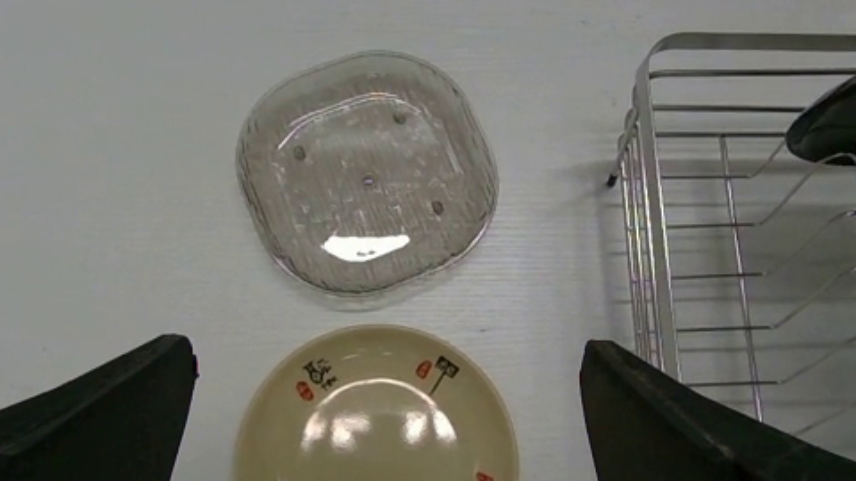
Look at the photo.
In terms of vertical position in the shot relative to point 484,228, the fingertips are further down.
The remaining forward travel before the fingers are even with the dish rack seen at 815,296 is 0.176 meters.
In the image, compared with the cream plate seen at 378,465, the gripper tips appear higher.
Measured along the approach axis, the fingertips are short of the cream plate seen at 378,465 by 0.081 meters.
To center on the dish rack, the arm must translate right.
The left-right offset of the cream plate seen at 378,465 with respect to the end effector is 0.011 meters to the left.
